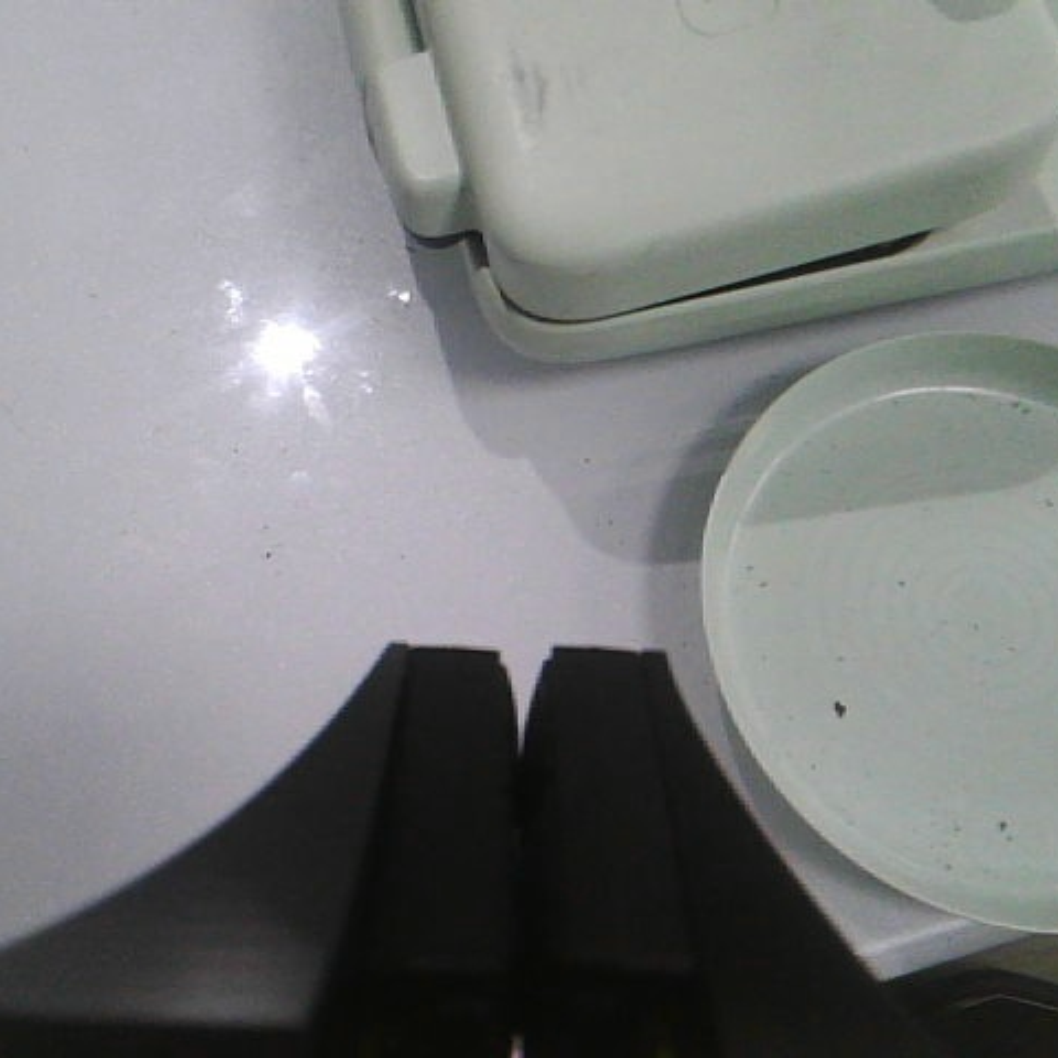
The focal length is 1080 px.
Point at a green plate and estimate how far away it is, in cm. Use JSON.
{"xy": [968, 556], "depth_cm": 35.2}
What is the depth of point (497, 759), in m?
0.09
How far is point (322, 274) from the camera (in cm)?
39.4
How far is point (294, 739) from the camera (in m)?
0.33
